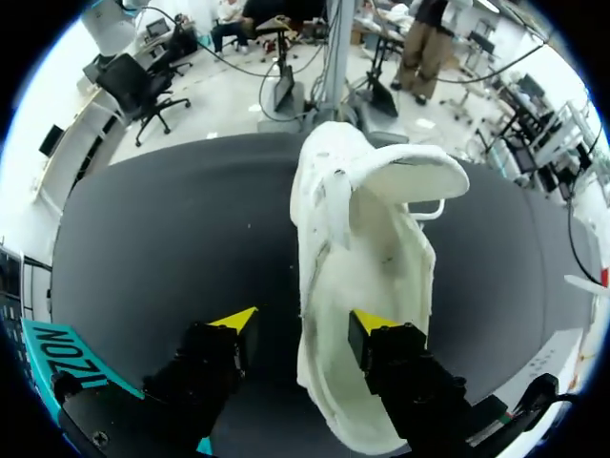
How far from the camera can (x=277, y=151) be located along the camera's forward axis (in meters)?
0.25

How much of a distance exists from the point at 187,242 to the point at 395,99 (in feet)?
6.57

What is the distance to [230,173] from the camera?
0.785ft

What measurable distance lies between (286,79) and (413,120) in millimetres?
1155

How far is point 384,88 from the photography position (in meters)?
0.74

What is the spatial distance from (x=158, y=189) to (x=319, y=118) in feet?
3.18

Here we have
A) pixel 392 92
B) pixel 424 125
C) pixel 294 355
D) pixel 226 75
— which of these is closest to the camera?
pixel 294 355

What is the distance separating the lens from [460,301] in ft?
0.59

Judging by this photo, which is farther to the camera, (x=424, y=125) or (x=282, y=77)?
(x=424, y=125)

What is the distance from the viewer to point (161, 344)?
0.557 feet

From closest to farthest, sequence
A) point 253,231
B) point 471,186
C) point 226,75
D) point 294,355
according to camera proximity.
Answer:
point 294,355, point 253,231, point 471,186, point 226,75

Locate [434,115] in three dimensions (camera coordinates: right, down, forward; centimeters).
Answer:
(124.0, -113.9, 139.8)

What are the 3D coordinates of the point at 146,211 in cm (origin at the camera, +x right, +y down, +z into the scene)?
(-23.3, -3.3, 22.6)

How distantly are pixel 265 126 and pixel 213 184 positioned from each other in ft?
2.58

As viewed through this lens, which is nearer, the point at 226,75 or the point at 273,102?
the point at 273,102

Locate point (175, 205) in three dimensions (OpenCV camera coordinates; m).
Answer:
(-0.173, -0.038, 0.227)

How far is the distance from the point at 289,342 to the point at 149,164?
350mm

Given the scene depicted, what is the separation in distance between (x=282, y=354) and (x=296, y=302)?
5.5cm

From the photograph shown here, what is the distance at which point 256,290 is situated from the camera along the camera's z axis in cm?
19.3

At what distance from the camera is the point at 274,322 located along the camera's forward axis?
0.599ft

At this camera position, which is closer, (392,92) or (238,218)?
(238,218)

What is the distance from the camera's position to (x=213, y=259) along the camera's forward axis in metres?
0.20

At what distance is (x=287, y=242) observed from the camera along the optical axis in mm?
209
